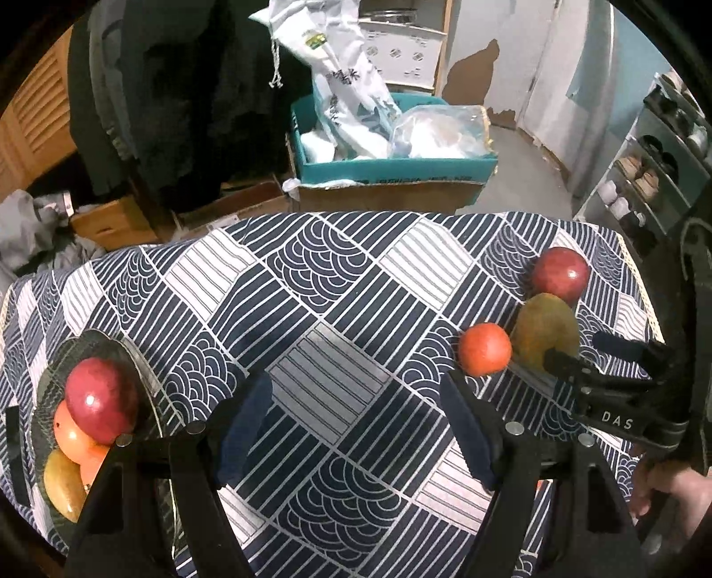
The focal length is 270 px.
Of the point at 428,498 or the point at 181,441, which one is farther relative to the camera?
the point at 428,498

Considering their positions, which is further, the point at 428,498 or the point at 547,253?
the point at 547,253

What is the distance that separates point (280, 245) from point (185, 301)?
0.338ft

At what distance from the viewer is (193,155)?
396mm

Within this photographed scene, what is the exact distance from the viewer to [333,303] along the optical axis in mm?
230

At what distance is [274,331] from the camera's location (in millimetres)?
205

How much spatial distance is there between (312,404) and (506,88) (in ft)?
6.14

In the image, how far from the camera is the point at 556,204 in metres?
0.97

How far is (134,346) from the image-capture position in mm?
201

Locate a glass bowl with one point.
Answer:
[128,356]

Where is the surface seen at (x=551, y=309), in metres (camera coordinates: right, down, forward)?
(0.166, 0.008, 0.186)

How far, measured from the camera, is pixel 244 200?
23.88 inches

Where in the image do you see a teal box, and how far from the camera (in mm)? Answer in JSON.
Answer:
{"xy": [392, 167], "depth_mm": 378}

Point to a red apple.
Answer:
(99, 400)

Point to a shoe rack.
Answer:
(654, 174)

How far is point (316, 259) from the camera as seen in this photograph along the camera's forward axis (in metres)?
0.24

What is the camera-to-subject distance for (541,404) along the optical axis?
20.5cm

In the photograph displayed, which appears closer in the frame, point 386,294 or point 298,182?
point 386,294

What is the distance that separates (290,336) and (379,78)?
1.763ft

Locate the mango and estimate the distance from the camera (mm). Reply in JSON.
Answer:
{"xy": [545, 327], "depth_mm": 183}

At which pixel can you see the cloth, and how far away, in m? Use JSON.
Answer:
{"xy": [333, 289], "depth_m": 0.235}

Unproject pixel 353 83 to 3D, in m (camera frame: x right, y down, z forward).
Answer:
(-0.001, -0.331, 0.321)

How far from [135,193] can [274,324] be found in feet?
2.18
